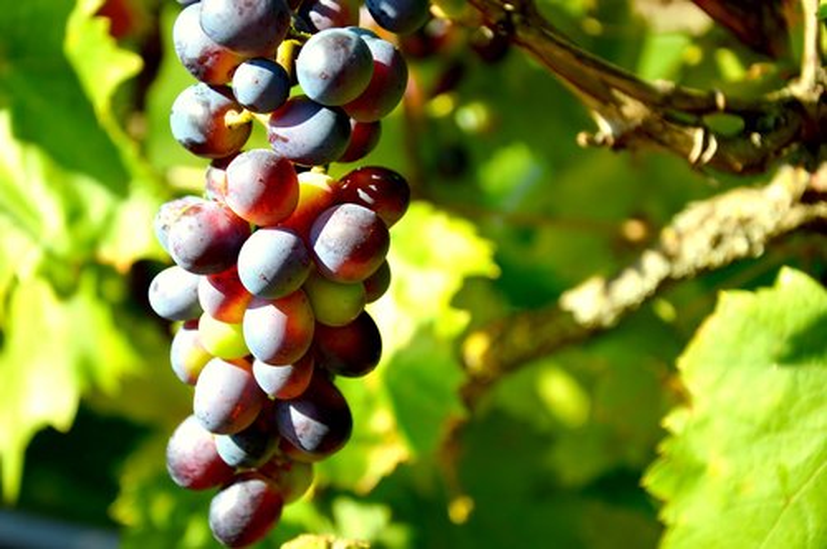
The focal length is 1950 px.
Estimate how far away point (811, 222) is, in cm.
47.7
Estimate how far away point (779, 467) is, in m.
0.457
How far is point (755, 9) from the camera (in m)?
0.468
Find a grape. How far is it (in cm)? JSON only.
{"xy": [315, 420], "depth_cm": 41.7}
